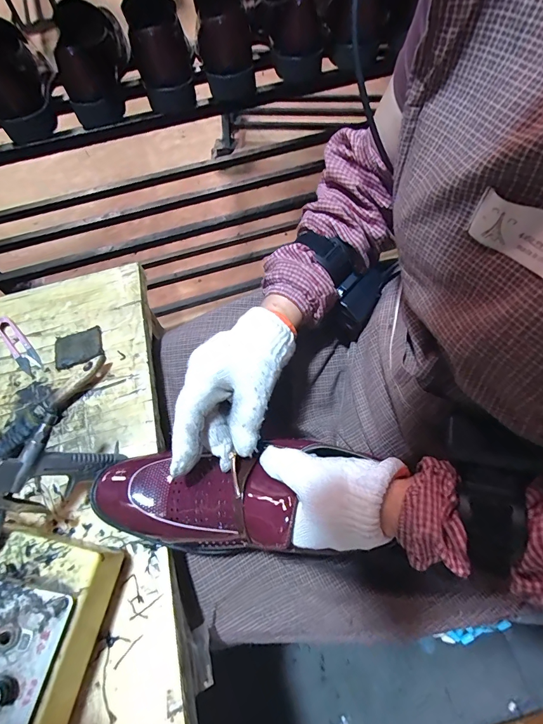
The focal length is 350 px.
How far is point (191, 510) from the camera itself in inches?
11.78

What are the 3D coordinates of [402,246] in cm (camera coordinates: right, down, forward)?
(9.4, -8.3, 25.2)

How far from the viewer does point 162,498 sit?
1.017ft

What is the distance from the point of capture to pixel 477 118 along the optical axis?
192mm

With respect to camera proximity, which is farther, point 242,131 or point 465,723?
point 242,131

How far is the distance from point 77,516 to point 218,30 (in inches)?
25.25

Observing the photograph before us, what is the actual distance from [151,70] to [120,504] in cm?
59.5

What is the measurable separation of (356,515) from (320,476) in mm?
35

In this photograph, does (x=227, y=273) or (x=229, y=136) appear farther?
(x=229, y=136)

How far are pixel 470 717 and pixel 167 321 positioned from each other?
3.498 ft

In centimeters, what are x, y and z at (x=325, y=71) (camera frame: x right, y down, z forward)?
(8.9, -48.1, 57.1)

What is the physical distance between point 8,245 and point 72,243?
12.5 cm

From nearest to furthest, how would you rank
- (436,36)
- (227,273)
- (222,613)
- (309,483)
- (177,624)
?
(436,36)
(309,483)
(177,624)
(222,613)
(227,273)

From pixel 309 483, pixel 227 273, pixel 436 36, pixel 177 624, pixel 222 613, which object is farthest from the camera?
pixel 227 273

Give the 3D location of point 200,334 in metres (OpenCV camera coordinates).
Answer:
(-0.093, -0.036, 0.463)

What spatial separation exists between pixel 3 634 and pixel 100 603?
7.6cm

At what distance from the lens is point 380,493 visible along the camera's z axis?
0.797ft

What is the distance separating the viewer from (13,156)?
52.2cm

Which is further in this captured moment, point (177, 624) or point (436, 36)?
point (177, 624)

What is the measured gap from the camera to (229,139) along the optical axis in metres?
1.323

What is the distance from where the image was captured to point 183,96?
533 millimetres

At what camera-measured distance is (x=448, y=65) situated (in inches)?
7.99

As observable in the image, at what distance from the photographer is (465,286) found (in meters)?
0.206
